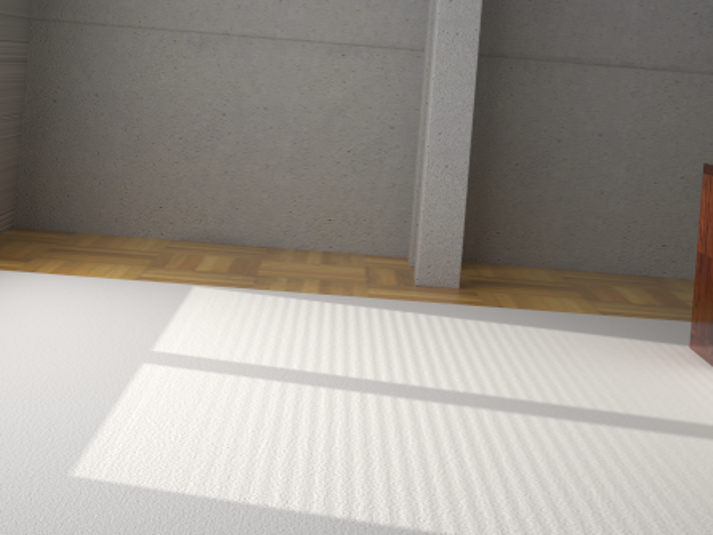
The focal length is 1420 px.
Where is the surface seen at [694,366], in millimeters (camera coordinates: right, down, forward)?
(1220, 350, 5191)

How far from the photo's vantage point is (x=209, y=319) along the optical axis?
5352mm

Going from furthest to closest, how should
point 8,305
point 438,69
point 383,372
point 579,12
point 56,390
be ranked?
point 579,12 → point 438,69 → point 8,305 → point 383,372 → point 56,390

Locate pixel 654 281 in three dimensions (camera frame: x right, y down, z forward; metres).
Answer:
(1.53, 0.07, 7.35)

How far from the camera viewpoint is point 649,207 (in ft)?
24.5

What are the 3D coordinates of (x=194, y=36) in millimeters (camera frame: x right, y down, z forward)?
(-846, -1202, 7319)

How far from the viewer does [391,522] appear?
3.19 meters

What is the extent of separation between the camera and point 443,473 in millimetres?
3594

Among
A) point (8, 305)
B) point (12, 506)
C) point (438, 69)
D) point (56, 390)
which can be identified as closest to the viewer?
point (12, 506)

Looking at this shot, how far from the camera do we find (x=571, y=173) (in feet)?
24.4

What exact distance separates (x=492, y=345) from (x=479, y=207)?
7.42ft

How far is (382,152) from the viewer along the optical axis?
292 inches

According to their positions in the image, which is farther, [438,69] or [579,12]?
[579,12]

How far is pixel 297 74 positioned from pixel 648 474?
408cm

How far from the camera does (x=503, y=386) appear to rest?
4.61m

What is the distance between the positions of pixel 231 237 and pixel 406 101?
1156 millimetres

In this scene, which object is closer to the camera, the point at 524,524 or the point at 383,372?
the point at 524,524

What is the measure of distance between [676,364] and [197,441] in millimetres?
2157

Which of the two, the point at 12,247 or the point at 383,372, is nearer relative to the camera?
the point at 383,372

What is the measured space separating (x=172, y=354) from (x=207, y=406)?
26.0 inches

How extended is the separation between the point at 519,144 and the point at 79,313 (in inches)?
116

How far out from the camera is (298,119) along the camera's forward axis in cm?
739

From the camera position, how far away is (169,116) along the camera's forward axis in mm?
7374
